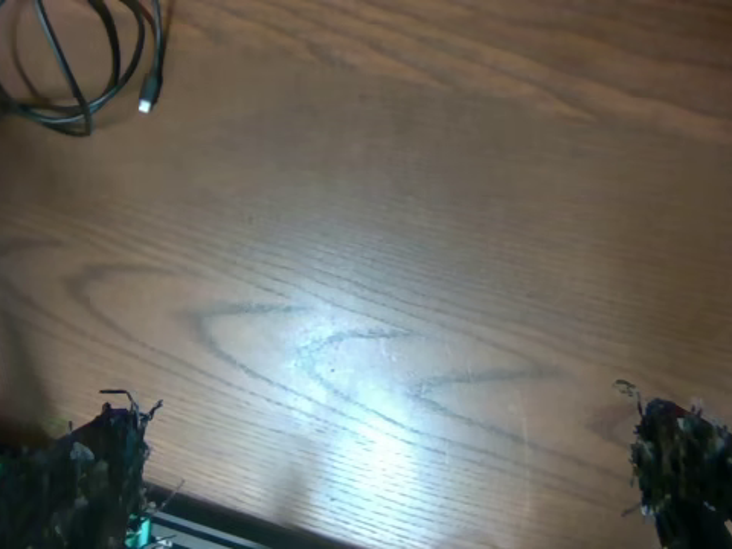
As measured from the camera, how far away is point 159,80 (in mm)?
380

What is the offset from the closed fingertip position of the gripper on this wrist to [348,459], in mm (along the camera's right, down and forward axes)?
(-16, 119, 317)

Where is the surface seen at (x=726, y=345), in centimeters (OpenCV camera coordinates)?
(25.7, 5.0, 34.3)

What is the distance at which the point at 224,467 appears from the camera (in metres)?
0.434

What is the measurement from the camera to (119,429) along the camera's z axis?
8.9 centimetres

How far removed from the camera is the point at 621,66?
1.064 feet

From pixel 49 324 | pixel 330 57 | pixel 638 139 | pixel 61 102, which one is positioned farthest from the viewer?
pixel 49 324

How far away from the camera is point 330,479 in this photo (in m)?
0.418

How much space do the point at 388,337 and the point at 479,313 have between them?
7.3cm

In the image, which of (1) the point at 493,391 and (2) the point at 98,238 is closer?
(1) the point at 493,391

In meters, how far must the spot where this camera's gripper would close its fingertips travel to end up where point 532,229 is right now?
0.292

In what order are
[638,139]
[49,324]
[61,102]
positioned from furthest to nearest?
1. [49,324]
2. [61,102]
3. [638,139]

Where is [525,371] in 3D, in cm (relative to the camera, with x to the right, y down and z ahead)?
(12.1, 7.3, 37.2)

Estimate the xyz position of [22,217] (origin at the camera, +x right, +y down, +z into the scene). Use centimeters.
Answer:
(-29.3, -4.9, 42.5)

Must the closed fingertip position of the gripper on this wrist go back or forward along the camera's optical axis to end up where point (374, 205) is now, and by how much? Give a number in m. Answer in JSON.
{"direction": "forward", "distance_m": 0.276}

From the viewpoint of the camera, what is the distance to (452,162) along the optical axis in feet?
1.165

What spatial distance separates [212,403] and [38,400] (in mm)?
171

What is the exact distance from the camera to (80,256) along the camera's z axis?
0.422 m

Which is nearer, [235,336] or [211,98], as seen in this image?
[211,98]

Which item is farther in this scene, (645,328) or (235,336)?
(235,336)

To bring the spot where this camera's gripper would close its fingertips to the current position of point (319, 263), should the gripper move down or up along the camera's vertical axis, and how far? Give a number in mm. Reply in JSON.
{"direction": "up", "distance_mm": 43}

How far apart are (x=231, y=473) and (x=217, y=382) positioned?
84 mm

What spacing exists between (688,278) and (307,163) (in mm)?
286

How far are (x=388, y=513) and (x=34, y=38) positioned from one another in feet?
1.573

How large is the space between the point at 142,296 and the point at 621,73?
0.401 meters

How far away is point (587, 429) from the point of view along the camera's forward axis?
1.218 ft

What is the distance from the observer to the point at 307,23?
35.6cm
